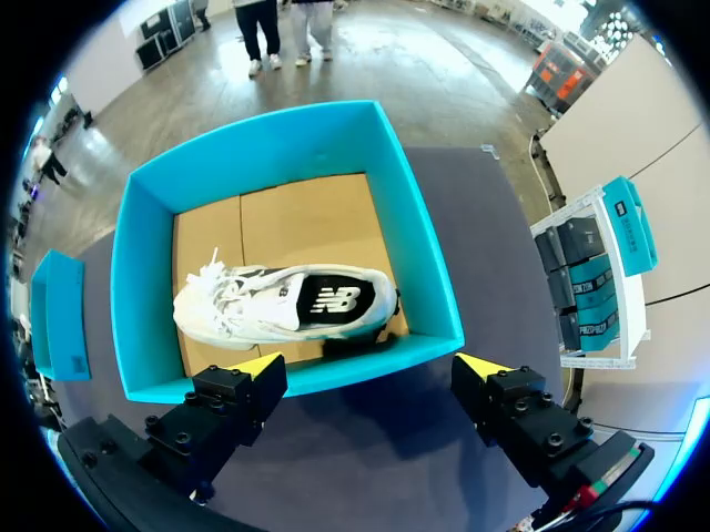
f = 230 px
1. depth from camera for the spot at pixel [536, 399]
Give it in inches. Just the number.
2.2
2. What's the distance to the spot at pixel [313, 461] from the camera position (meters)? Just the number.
0.256
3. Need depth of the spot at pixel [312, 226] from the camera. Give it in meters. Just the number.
0.333
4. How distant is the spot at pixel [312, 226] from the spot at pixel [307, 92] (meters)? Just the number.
1.777
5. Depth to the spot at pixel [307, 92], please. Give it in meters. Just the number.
1.398
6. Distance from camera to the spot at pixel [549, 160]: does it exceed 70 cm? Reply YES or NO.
YES
